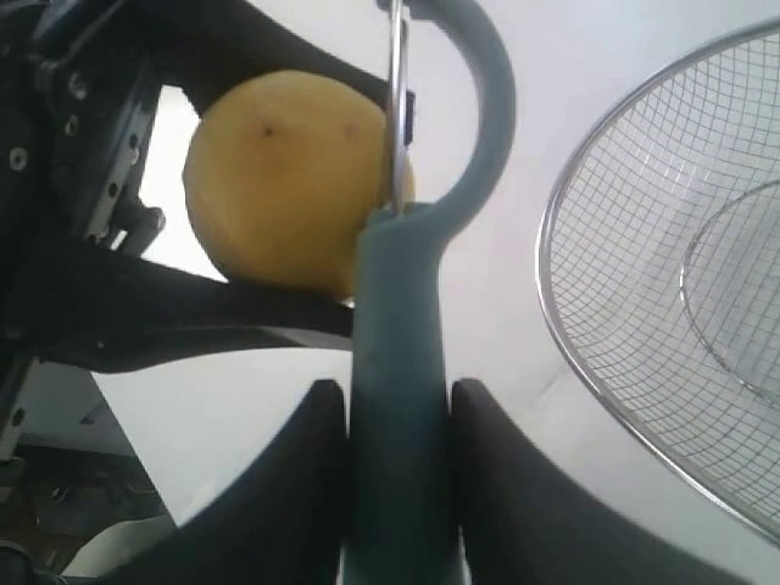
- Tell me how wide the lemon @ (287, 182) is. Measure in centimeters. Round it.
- 4 centimeters.
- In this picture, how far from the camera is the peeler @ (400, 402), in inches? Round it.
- 4 inches.
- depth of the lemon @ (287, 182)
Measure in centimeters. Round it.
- 12 centimeters.
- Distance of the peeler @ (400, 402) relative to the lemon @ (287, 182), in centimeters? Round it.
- 5 centimeters.
